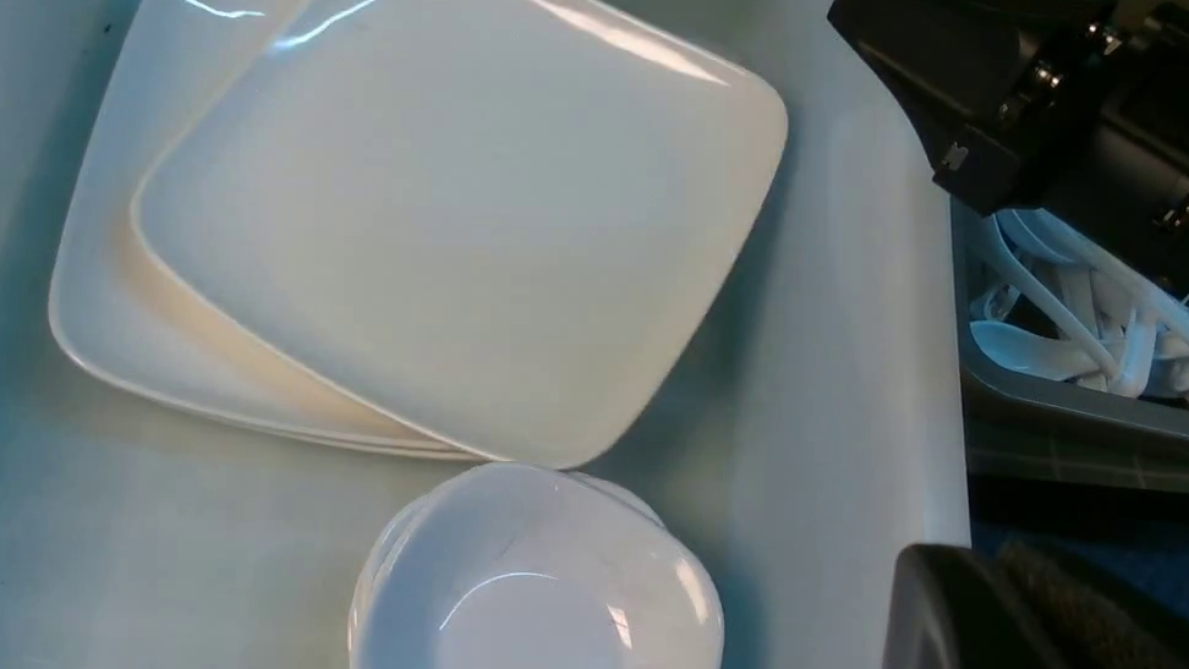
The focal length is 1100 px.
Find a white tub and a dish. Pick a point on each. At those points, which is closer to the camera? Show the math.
White tub: at (62, 555), depth ≈ 43.6 cm
Dish: at (454, 201), depth ≈ 51.3 cm
Compare the depths: 43.6 < 51.3
Answer: white tub
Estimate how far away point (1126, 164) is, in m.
0.33
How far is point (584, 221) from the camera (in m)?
0.52
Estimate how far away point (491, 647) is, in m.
0.42
